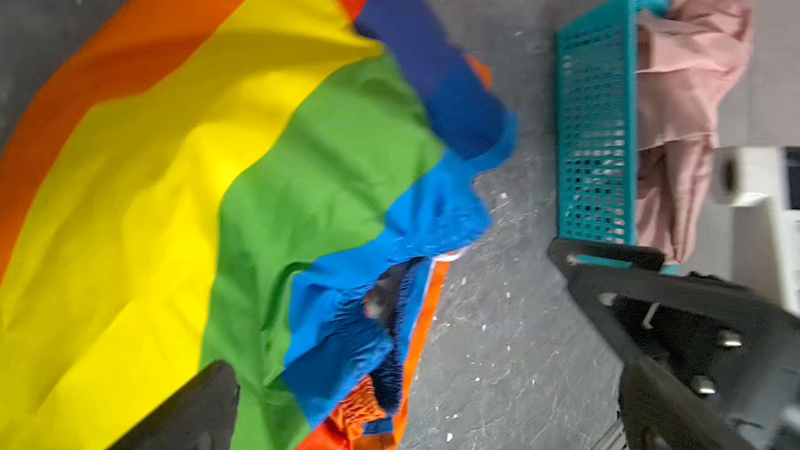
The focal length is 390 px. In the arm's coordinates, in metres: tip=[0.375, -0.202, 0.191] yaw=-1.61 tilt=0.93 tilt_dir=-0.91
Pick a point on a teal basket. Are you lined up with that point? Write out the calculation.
Teal basket: at (597, 121)
Spot straight below the gripper: (236, 305)
Gap right in the image ≈ 0.403 m
Gap up in the image ≈ 0.131 m
Image right, in the arm's axes = (cos(yaw), sin(yaw)) = (cos(-1.61), sin(-1.61)) = (-0.039, -0.999)
Image up, in the arm's axes = (-sin(yaw), cos(yaw)) = (0.999, -0.039)
Move = gap right * image right + gap up * image up = 0.403 * (-0.039, -0.999) + 0.131 * (0.999, -0.039) = (0.115, -0.408) m
New position = tip + move = (0.375, -0.202) + (0.115, -0.408) = (0.490, -0.610) m
Length of the move = sqrt(0.115^2 + (-0.408)^2) = 0.424 m
Lined up (within 0.02 m)? 0.424 >= 0.02, so no
